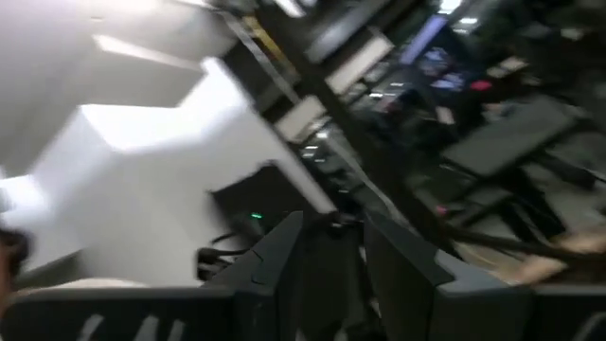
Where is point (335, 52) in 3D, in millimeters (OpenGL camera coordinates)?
(294, 1330, -3459)

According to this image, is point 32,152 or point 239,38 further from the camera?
point 239,38

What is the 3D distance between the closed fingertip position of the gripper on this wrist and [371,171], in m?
0.520

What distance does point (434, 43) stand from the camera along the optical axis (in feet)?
3.695

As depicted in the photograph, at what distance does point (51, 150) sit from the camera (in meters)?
2.806

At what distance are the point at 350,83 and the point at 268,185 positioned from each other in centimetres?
147.8

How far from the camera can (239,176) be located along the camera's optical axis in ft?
12.315

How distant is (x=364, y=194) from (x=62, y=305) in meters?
3.896

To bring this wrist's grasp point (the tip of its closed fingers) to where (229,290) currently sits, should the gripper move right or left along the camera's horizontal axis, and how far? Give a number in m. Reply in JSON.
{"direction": "left", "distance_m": 0.020}

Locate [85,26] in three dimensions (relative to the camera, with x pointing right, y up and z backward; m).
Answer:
(-1.591, 1.025, -2.154)

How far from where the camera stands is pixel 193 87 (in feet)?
11.957

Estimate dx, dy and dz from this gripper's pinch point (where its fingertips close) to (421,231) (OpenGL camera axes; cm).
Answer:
(21.2, -10.3, -49.8)

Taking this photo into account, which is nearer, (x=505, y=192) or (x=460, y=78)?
(x=505, y=192)

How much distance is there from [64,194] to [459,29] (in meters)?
3.419

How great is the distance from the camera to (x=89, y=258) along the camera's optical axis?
9.515 feet

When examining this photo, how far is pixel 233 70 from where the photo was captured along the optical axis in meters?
3.832

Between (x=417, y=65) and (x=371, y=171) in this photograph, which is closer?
(x=371, y=171)

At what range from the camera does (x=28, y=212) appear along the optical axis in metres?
2.693

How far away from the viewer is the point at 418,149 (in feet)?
11.108

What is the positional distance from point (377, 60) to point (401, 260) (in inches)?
141.00

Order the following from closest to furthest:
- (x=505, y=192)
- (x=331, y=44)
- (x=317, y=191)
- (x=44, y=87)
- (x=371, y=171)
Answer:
(x=371, y=171)
(x=505, y=192)
(x=44, y=87)
(x=331, y=44)
(x=317, y=191)

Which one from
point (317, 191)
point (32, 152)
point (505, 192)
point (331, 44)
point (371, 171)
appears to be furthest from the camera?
point (317, 191)

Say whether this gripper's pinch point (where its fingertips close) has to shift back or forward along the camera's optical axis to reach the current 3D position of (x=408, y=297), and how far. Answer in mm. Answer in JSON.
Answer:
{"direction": "back", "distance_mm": 38}

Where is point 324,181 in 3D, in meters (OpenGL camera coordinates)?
(0.188, -0.140, -3.950)

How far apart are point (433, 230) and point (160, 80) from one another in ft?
10.696

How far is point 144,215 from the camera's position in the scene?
2.709 meters

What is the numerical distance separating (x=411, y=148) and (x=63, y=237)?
3.559 metres
